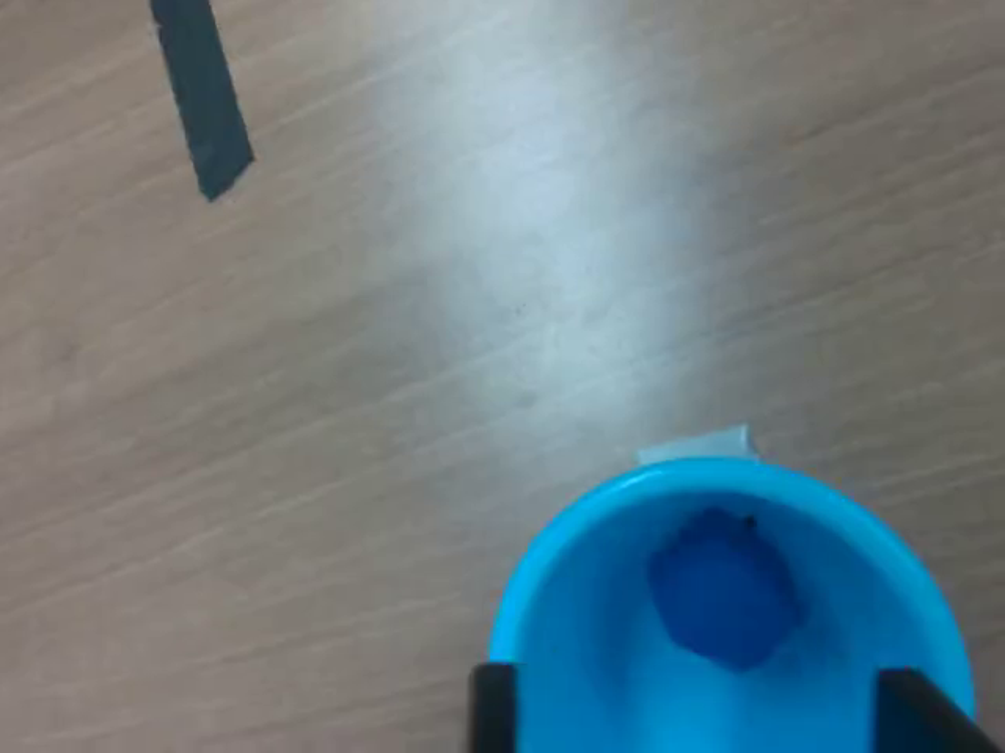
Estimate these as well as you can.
From where the picture was taken, the dark blue cube is about 25.6 cm away.
From where the picture was taken, the dark tape strip is about 34.8 cm away.
From where the picture was taken, the blue cup is about 24.3 cm away.
The estimated distance from the blue cup located at column 566, row 628 to the dark blue cube located at column 723, row 590 is 4.5 cm.
The dark blue cube measures 3.7 cm across.
